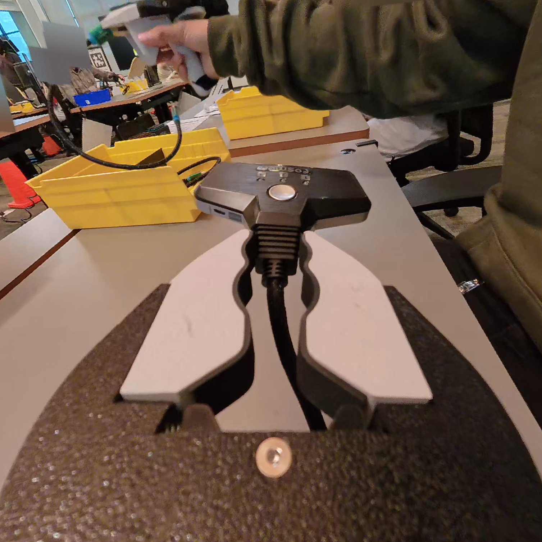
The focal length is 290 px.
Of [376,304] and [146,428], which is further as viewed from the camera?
[376,304]

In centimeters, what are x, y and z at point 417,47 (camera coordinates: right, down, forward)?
(18.0, -27.6, 34.0)

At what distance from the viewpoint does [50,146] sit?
4642 millimetres

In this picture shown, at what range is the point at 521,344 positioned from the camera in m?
0.25

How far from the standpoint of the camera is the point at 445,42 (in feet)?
1.04

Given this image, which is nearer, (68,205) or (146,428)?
(146,428)

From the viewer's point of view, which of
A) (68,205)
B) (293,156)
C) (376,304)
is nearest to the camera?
(376,304)

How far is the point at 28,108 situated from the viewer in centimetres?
418.3

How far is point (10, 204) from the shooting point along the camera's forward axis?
2.93m

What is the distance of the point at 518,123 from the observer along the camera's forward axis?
26.2cm

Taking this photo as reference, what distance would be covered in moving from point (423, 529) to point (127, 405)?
0.06 meters

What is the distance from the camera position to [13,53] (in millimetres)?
3209

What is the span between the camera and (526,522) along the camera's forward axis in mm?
46

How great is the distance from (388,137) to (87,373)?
1.20m

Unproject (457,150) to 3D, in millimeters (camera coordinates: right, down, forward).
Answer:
(686, -445, 1029)

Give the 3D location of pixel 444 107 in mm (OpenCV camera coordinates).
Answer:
(242, -228, 386)

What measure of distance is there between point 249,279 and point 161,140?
0.63m

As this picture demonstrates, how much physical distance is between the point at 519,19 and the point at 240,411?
1.481ft

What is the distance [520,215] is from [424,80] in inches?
8.45

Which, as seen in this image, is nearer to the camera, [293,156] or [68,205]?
[68,205]

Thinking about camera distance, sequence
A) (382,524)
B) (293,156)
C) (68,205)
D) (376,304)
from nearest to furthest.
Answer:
(382,524) → (376,304) → (68,205) → (293,156)

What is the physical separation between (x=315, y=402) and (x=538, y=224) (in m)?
0.30

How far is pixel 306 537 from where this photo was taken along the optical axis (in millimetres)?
43
